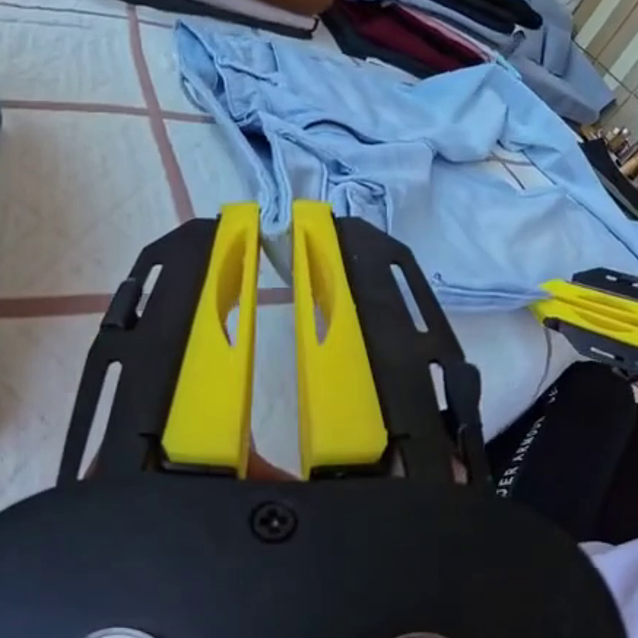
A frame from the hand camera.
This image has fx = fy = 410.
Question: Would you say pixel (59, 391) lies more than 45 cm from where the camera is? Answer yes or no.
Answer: no

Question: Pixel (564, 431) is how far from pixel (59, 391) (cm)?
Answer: 62.0 cm

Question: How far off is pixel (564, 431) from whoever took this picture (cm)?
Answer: 54.9 cm

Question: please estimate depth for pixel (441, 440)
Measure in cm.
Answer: 7.3 cm

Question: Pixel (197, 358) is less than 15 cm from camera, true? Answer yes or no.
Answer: yes

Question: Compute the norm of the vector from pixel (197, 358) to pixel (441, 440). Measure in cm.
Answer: 4.8 cm

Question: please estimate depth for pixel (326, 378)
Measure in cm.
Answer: 8.0 cm

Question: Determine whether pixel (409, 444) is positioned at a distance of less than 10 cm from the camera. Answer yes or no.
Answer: yes

